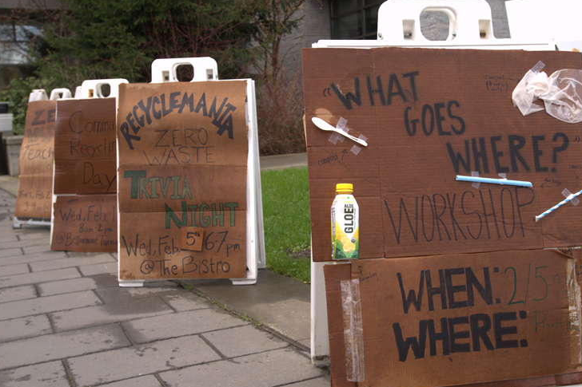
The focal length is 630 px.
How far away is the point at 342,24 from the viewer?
18.2m

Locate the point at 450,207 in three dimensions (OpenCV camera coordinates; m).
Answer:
(0.62, 0.06, 2.41)

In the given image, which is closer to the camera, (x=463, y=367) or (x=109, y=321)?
(x=463, y=367)

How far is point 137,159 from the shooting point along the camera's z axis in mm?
4516

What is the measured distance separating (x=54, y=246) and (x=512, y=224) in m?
4.60

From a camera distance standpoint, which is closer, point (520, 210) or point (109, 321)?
point (520, 210)

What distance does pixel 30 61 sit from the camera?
1700cm

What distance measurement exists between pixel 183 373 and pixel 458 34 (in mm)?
1971

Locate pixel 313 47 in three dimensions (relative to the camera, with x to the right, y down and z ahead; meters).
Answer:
(0.09, -0.55, 2.36)

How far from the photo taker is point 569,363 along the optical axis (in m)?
2.38

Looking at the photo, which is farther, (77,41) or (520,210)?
(77,41)

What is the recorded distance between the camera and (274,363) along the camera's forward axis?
3035 mm

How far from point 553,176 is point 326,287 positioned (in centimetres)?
101

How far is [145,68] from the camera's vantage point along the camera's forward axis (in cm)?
1375

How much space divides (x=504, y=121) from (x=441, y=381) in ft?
3.40

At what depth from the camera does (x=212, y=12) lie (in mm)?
14263

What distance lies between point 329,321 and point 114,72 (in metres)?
12.4

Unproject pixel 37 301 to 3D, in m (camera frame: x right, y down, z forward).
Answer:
(-1.69, 0.72, 4.35)

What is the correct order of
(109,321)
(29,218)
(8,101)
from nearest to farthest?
(109,321) → (29,218) → (8,101)

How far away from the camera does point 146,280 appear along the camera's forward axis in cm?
447

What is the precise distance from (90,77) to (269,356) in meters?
11.7

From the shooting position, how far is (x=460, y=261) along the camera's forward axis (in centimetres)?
238

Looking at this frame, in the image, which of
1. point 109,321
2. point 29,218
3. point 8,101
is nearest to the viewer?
point 109,321
